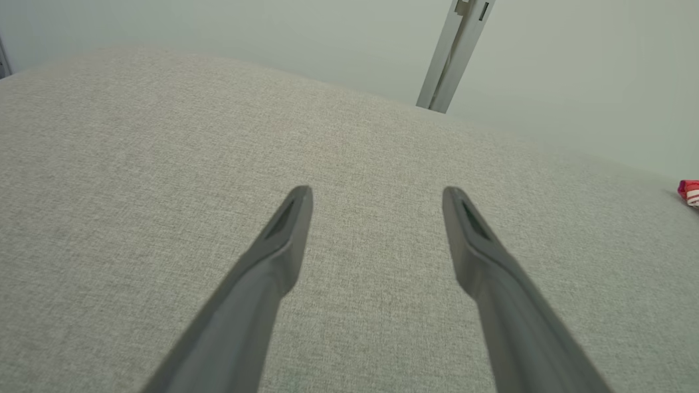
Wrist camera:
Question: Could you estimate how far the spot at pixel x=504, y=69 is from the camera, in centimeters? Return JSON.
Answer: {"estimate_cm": 68.1}

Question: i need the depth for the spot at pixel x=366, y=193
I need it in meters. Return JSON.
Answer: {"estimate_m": 0.263}

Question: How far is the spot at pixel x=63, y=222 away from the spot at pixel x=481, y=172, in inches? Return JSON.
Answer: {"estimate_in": 13.2}

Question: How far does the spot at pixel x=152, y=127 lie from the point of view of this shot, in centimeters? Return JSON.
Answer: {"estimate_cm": 27.6}

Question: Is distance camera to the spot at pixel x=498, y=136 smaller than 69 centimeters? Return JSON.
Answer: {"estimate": true}

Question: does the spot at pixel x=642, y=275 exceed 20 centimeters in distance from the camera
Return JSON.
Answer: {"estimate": true}

